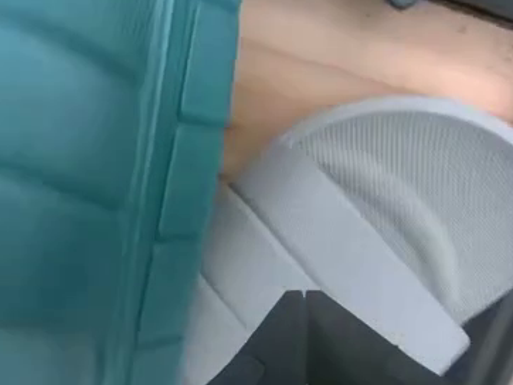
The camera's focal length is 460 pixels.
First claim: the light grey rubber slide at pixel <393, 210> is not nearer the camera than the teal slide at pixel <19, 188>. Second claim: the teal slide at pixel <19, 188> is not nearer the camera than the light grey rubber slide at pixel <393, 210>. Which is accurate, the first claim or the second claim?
The first claim
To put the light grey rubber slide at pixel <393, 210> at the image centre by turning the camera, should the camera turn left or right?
Right
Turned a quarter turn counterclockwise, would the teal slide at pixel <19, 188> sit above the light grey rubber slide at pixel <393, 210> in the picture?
No
